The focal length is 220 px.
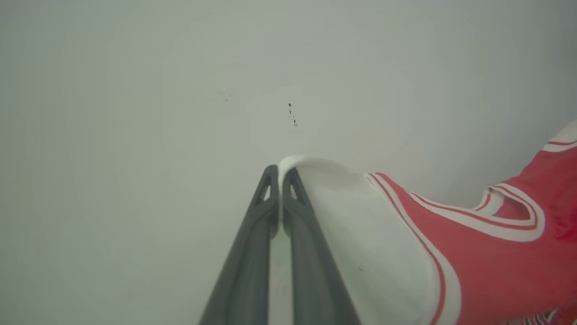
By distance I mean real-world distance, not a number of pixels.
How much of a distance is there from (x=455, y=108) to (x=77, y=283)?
26.29 inches

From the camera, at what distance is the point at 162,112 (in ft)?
1.120

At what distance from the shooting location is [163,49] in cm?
39.8

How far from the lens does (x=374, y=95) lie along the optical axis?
0.353 metres

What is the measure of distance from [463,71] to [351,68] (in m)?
0.202

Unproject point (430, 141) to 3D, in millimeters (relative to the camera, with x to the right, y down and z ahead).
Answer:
(246, -22, 369)

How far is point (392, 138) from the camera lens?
1.183ft

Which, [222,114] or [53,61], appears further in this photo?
[53,61]

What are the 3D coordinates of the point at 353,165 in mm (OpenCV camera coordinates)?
(108, 18, 356)

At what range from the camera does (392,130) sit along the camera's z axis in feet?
1.180

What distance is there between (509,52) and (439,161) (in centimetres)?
26.5

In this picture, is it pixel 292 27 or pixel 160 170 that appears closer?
pixel 160 170

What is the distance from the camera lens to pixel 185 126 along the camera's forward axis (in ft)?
1.091

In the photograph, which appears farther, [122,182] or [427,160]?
[427,160]

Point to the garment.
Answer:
[486,253]

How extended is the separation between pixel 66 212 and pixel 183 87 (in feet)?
0.821

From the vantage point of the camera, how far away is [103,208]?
0.309m

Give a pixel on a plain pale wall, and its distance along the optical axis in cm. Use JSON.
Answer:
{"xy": [180, 90], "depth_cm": 35.7}

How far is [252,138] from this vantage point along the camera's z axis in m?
0.336
